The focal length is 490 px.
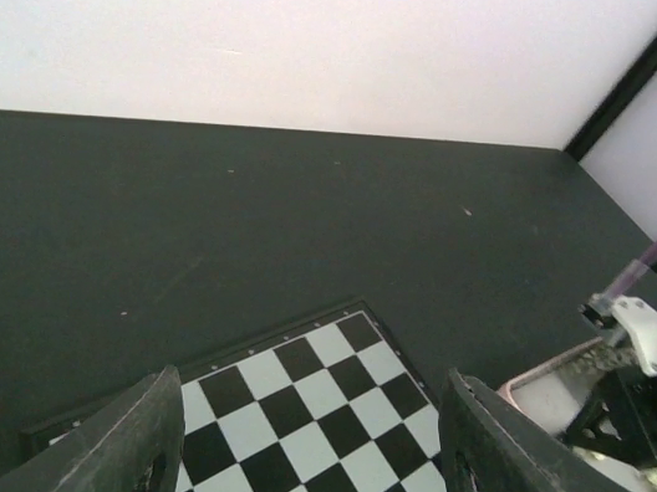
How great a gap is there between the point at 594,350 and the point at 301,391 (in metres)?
0.310

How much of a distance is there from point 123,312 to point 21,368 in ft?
0.258

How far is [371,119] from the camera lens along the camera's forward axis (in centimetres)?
68.9

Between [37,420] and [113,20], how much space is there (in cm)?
38.4

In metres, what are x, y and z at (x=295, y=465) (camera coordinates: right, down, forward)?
(-0.022, 0.146, 0.326)

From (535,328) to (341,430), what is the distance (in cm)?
26.6

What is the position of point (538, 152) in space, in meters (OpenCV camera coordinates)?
(0.347, -0.156, 0.810)

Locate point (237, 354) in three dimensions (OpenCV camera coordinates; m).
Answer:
(-0.069, 0.082, 0.367)

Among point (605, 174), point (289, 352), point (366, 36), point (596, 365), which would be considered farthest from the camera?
point (605, 174)

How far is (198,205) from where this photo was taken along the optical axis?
0.482 m

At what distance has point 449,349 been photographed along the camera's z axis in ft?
1.503

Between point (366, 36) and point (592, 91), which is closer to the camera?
point (366, 36)

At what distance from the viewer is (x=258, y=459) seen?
321 millimetres

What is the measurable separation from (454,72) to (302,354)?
47.4 cm

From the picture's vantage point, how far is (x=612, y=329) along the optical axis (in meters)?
0.389

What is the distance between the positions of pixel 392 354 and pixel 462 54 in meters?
0.441

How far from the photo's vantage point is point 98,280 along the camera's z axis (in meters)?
0.389

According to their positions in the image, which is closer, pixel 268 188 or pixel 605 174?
pixel 268 188

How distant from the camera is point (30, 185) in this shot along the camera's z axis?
432 millimetres

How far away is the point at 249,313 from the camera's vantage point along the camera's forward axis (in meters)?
0.413

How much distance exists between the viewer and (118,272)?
400mm

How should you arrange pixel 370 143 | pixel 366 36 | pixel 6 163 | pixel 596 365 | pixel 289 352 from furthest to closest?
pixel 370 143 > pixel 366 36 > pixel 596 365 > pixel 6 163 > pixel 289 352

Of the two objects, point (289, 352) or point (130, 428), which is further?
point (289, 352)
